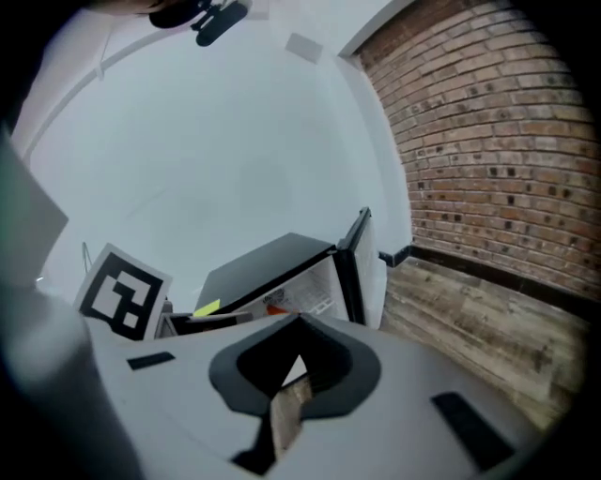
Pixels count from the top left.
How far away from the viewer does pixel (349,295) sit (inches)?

Depth: 15.8 in.

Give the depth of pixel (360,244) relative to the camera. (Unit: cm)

I'd say 40.8 cm.

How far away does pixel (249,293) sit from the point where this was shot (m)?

The depth is 0.296 m.

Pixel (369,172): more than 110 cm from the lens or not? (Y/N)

N

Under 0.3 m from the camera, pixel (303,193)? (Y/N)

N

